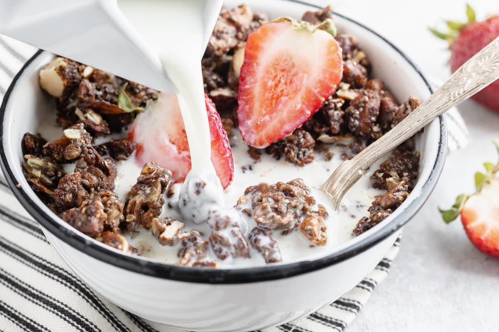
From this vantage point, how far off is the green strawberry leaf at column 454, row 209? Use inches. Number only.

11.2

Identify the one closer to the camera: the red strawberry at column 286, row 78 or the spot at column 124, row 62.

spot at column 124, row 62

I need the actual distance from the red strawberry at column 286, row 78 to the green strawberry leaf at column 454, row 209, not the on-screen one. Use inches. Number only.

2.9

